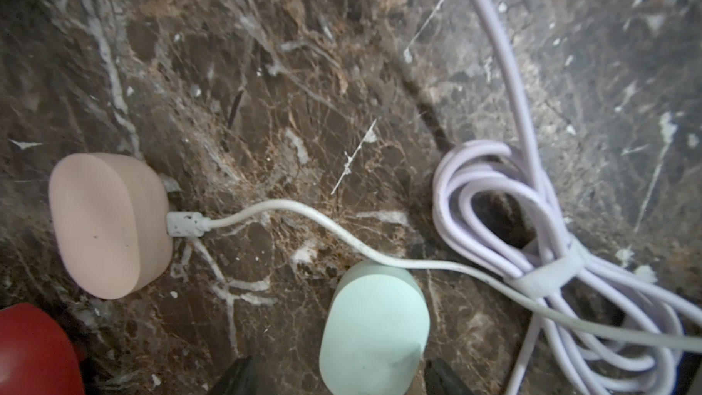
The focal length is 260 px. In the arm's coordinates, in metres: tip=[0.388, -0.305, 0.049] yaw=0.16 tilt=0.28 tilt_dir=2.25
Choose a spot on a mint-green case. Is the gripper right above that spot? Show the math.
Mint-green case: pixel (372, 332)
Going straight down, the gripper lands at: (342, 351)
Offset right in the picture ≈ 0.012 m
Offset up in the picture ≈ 0.009 m
Picture right, in the arm's axes = (cos(yaw), sin(yaw)) = (cos(0.16), sin(0.16)) = (0.987, 0.159)
Picture up, in the arm's axes = (-sin(yaw), cos(yaw)) = (-0.159, 0.987)
Move = offset right · picture right + offset up · picture up = 0.012 · (0.987, 0.159) + 0.009 · (-0.159, 0.987) = (0.010, 0.011) m
New position = tip + move = (0.388, -0.305) + (0.010, 0.011) = (0.398, -0.294) m
Distance to move = √(0.010² + 0.011²) = 0.015 m
Lined up (within 0.02 m)? 0.015 < 0.02, so yes
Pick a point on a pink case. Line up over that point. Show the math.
Pink case: pixel (108, 226)
Going straight down, the gripper lands at: (342, 351)
Offset right in the picture ≈ -0.097 m
Offset up in the picture ≈ 0.047 m
Picture right, in the arm's axes = (cos(yaw), sin(yaw)) = (cos(0.16), sin(0.16)) = (0.987, 0.159)
Picture up, in the arm's axes = (-sin(yaw), cos(yaw)) = (-0.159, 0.987)
Move = offset right · picture right + offset up · picture up = -0.097 · (0.987, 0.159) + 0.047 · (-0.159, 0.987) = (-0.103, 0.031) m
New position = tip + move = (0.388, -0.305) + (-0.103, 0.031) = (0.285, -0.274) m
Distance to move = √((-0.103)² + 0.031²) = 0.108 m
Lined up before the move (within 0.02 m)? 0.108 ≥ 0.02, so no
